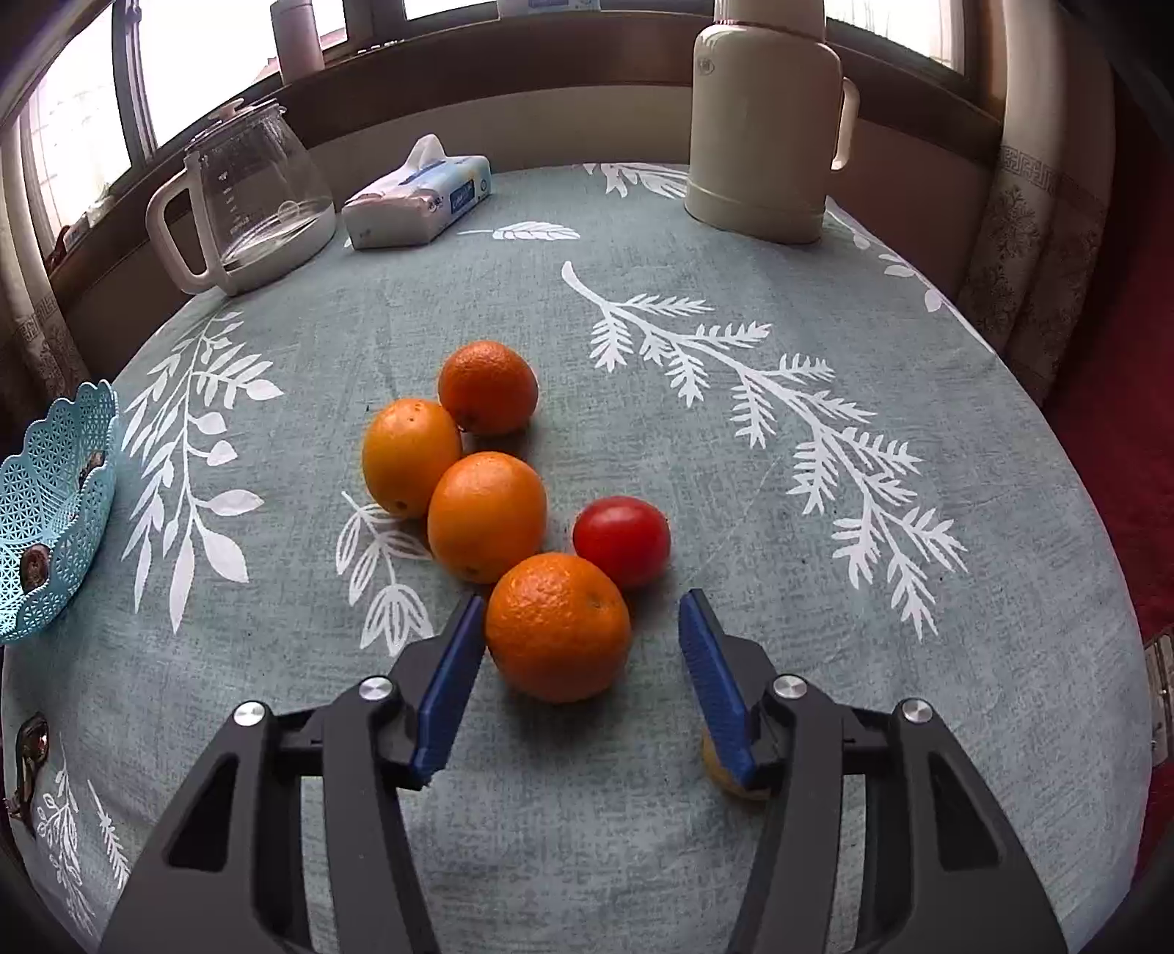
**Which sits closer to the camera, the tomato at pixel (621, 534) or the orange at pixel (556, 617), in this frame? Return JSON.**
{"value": "orange"}

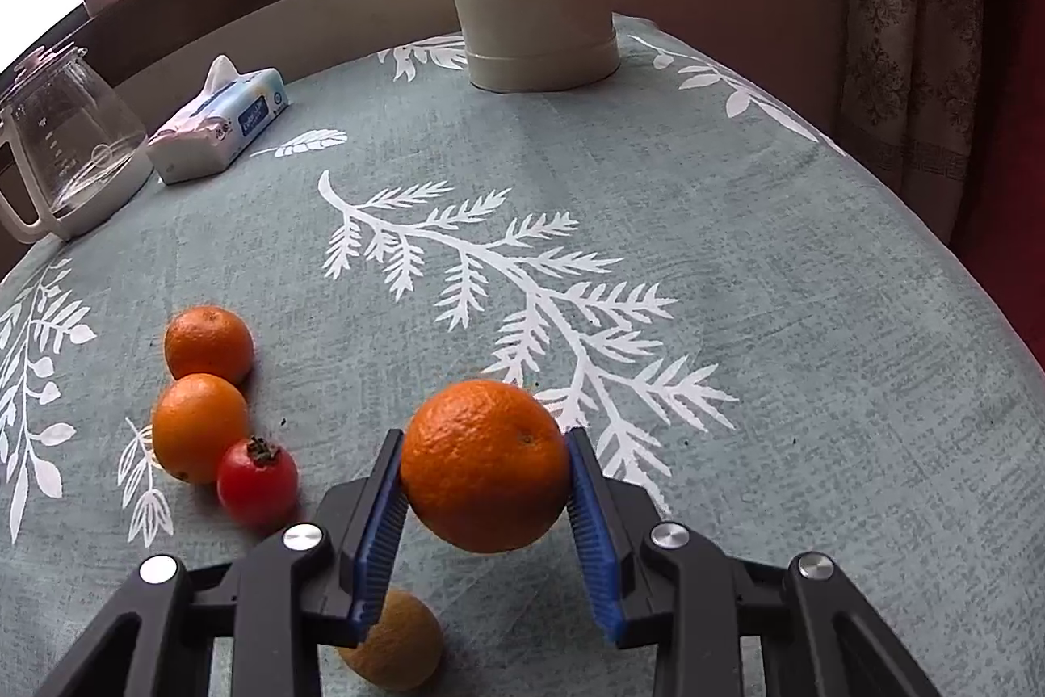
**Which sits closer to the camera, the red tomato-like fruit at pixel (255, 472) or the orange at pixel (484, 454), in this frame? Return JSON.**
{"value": "orange"}

